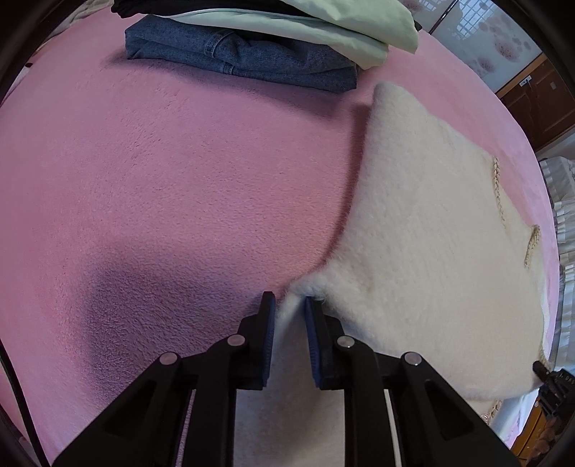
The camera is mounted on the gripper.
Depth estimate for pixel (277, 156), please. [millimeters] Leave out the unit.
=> 153
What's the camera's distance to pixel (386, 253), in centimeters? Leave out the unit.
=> 13.5
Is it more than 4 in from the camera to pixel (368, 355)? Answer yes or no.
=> No
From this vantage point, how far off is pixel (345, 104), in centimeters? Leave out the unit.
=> 18.6
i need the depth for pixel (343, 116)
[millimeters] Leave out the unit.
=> 180
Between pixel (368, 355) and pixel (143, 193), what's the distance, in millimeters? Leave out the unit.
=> 159
